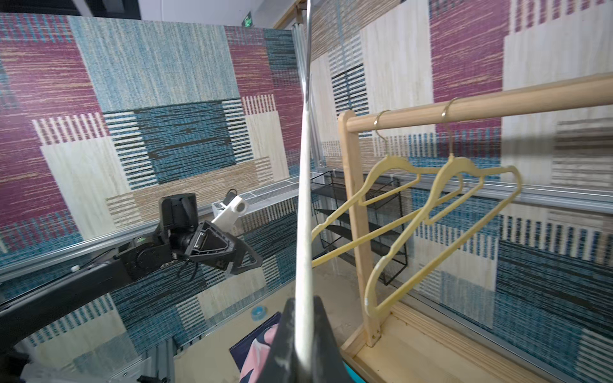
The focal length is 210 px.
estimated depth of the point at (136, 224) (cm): 67.0
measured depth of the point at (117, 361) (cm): 69.1
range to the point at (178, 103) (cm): 68.8
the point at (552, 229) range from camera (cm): 44.0
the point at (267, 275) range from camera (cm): 94.8
